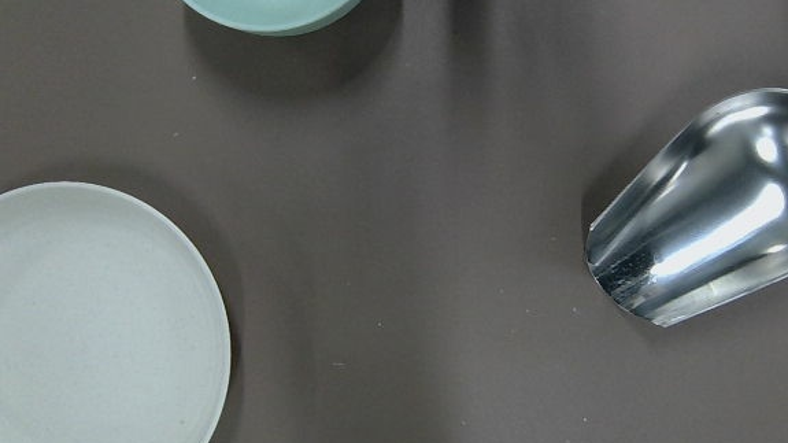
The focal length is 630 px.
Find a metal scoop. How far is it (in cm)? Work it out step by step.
Position in the image: (728, 210)
Edges: (705, 110), (778, 282)
Apparent size = sqrt((778 - 705)**2 + (282 - 110)**2) = 187 px
Actual size ~ 10.1 cm
Depth = focal length * actual size / apparent size = 630 * 10.1 / 187 = 34.0 cm
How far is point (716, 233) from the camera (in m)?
0.344
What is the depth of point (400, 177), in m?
0.379
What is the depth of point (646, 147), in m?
0.372
